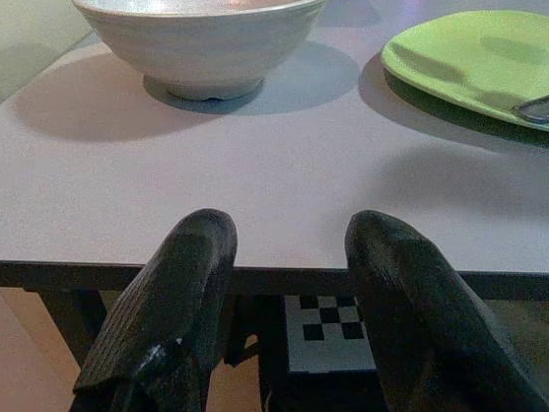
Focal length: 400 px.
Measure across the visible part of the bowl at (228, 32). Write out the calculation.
True span ≈ 12.5 cm
Endpoints: (96, 32), (308, 32)
Span in the image = 308 - 96 = 212 px
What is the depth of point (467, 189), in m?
0.20
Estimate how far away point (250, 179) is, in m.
0.21
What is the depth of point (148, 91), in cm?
30.1
